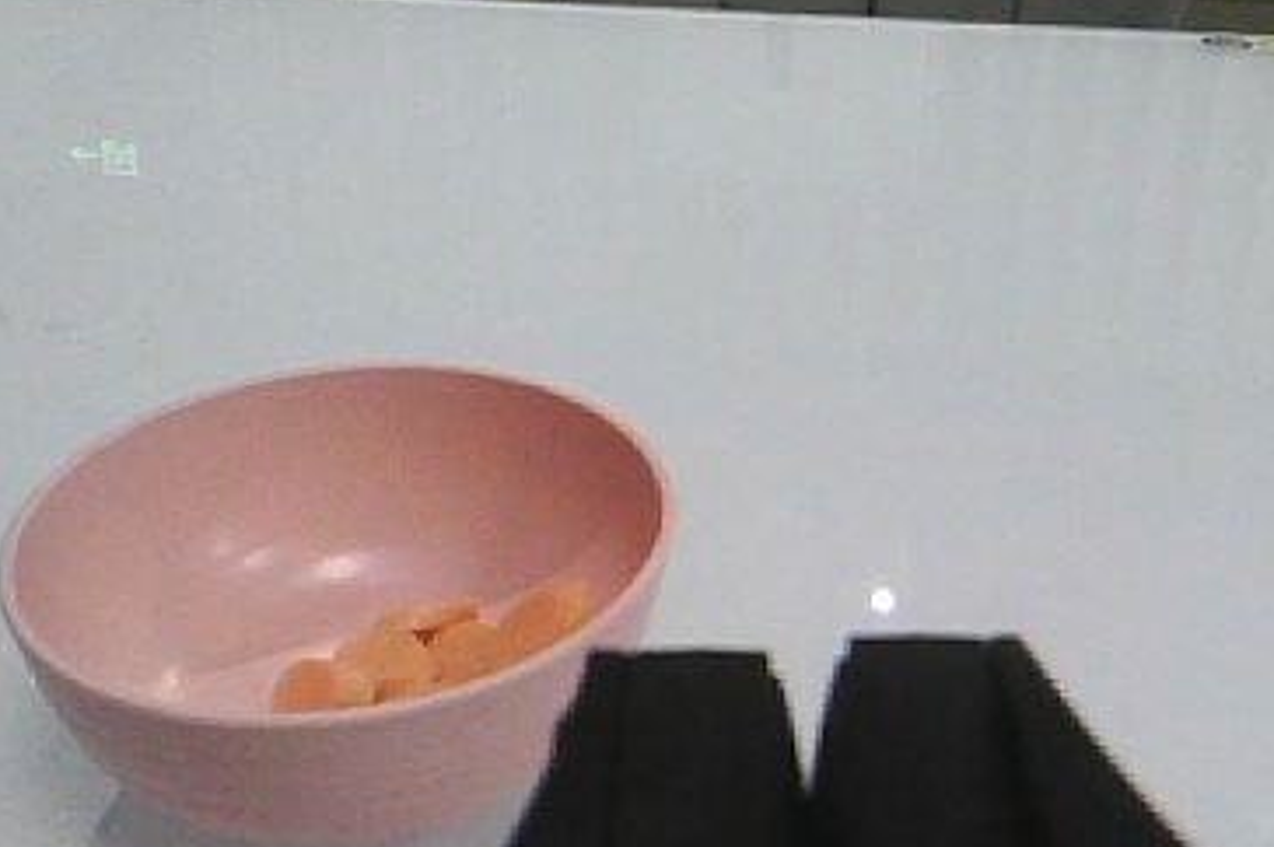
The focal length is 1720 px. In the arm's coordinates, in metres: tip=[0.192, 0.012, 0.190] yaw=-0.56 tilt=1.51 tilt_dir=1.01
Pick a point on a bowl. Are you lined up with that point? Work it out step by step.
Bowl: pixel (341, 593)
Going straight down, the gripper lands: below the image
Error right in the image: about -0.101 m
Error up in the image: about 0.229 m
Image right, in the arm's axes = (cos(yaw), sin(yaw)) = (cos(-0.56), sin(-0.56)) = (0.847, -0.531)
Image up, in the arm's axes = (-sin(yaw), cos(yaw)) = (0.531, 0.847)
Move = error right * image right + error up * image up = -0.101 * (0.847, -0.531) + 0.229 * (0.531, 0.847) = (0.036, 0.248) m
Target = tip + move = (0.192, 0.012) + (0.036, 0.248) = (0.228, 0.260) m
Distance to move = sqrt(0.036^2 + 0.248^2) = 0.251 m
Lined up (within 0.02 m)? 0.251 >= 0.02, so no
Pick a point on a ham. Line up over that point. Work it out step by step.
Ham: pixel (428, 652)
Going straight down, the gripper lands: below the image
Error right in the image: about -0.080 m
Error up in the image: about 0.219 m
Image right, in the arm's axes = (cos(yaw), sin(yaw)) = (cos(-0.56), sin(-0.56)) = (0.847, -0.531)
Image up, in the arm's axes = (-sin(yaw), cos(yaw)) = (0.531, 0.847)
Move = error right * image right + error up * image up = -0.080 * (0.847, -0.531) + 0.219 * (0.531, 0.847) = (0.049, 0.228) m
Target = tip + move = (0.192, 0.012) + (0.049, 0.228) = (0.241, 0.240) m
Distance to move = sqrt(0.049^2 + 0.228^2) = 0.233 m
Already lined up (within 0.02 m)? 0.233 >= 0.02, so no
